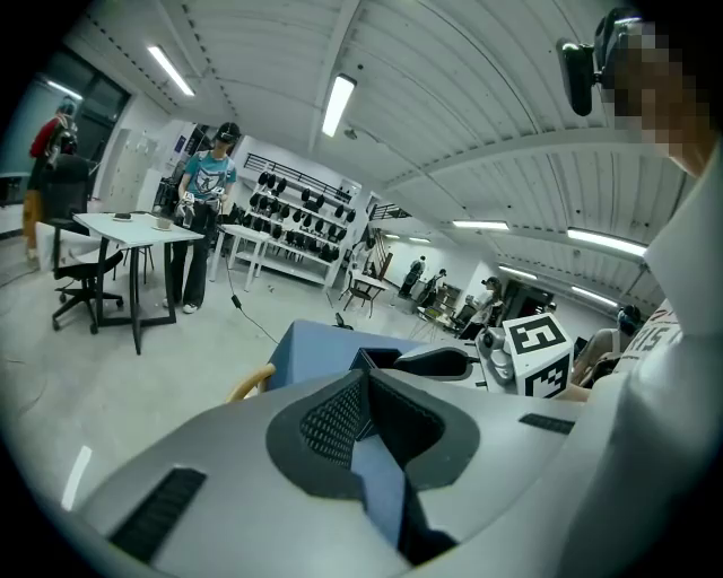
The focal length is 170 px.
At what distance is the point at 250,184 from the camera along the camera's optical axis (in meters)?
3.883

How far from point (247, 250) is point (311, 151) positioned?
250.8 centimetres

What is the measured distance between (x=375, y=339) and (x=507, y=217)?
142.20 inches

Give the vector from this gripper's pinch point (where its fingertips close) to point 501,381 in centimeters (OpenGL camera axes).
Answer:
(12.2, -3.4, -1.2)

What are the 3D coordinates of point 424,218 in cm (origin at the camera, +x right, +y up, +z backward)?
(151.9, 172.4, -391.5)

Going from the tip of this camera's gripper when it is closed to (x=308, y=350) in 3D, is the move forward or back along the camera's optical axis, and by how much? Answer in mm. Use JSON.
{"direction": "forward", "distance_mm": 266}

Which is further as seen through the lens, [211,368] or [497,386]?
[211,368]

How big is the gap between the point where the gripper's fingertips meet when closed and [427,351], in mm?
115

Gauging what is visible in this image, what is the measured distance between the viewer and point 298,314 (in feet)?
6.983

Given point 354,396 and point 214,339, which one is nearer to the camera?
point 354,396

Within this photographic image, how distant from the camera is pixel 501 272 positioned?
419.0 centimetres

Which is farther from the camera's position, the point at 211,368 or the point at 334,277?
the point at 334,277

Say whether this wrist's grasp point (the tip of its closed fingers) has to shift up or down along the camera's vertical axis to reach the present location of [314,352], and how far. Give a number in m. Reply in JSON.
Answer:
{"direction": "down", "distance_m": 0.099}

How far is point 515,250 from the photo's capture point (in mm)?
3348

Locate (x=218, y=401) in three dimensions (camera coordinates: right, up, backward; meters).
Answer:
(-0.840, -0.664, -0.705)

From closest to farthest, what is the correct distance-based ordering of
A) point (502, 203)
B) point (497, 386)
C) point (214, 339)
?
1. point (497, 386)
2. point (214, 339)
3. point (502, 203)

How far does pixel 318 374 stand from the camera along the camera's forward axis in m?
0.317

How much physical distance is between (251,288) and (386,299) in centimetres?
312.1

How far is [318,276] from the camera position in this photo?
352.0cm

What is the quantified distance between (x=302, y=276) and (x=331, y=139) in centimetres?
271.4

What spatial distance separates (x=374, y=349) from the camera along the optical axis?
265mm

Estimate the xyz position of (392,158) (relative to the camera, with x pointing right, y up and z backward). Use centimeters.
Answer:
(53.7, 233.7, -261.9)

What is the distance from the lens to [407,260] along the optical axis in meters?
4.452

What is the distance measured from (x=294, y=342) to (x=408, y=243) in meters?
4.517

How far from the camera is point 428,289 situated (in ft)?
14.070

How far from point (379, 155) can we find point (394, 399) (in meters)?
3.605

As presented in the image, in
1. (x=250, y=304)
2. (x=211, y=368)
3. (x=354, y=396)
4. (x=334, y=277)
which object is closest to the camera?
(x=354, y=396)
